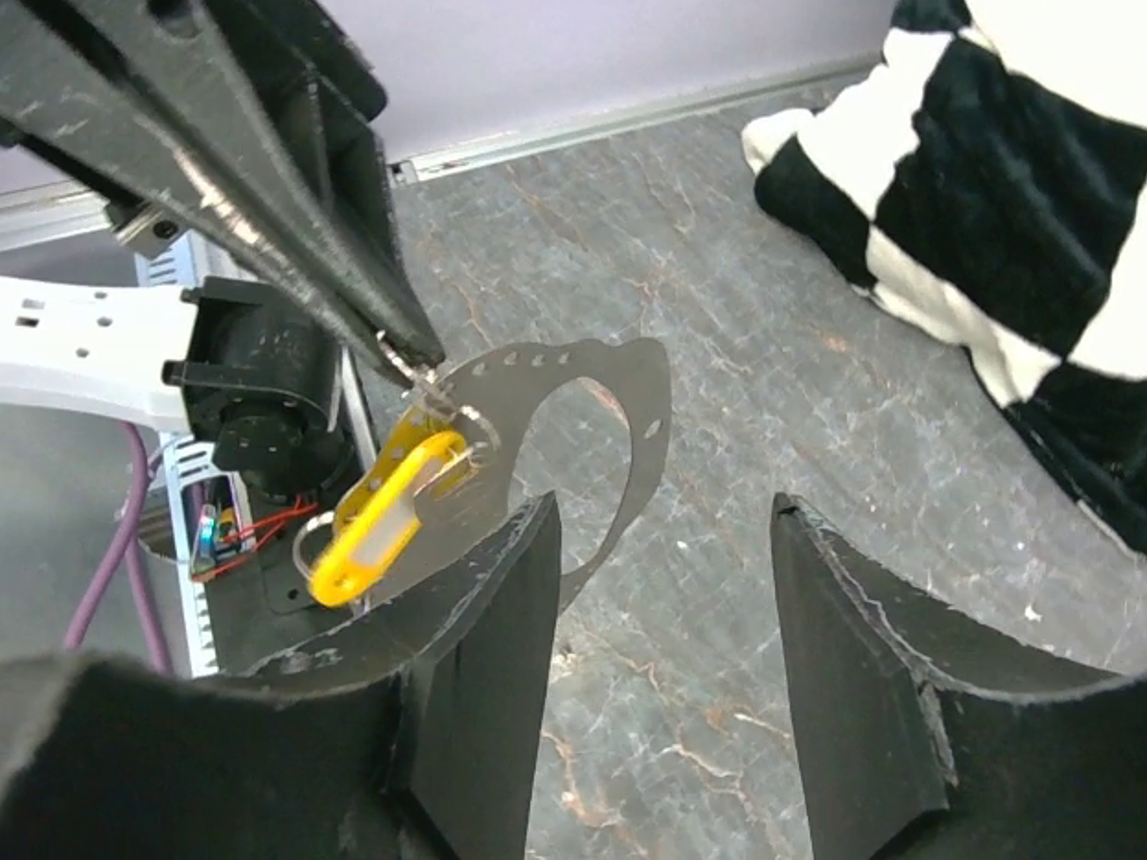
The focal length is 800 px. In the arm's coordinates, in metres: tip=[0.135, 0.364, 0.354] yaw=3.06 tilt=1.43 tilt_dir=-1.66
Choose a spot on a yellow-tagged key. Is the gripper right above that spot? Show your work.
Yellow-tagged key: pixel (382, 523)
Where the gripper would land: (628, 768)
Error right in the image ~ -0.062 m
Error up in the image ~ 0.010 m
Image right, in the arm's axes = (cos(yaw), sin(yaw)) = (cos(3.06), sin(3.06)) = (-0.997, 0.082)
Image up, in the arm's axes = (-sin(yaw), cos(yaw)) = (-0.082, -0.997)
Move = error right * image right + error up * image up = -0.062 * (-0.997, 0.082) + 0.010 * (-0.082, -0.997) = (0.061, -0.015) m
New position = tip + move = (0.135, 0.364) + (0.061, -0.015) = (0.196, 0.349) m
Length of the move = sqrt(0.061**2 + (-0.015)**2) = 0.063 m
Lined up (within 0.02 m)? 0.063 >= 0.02, so no
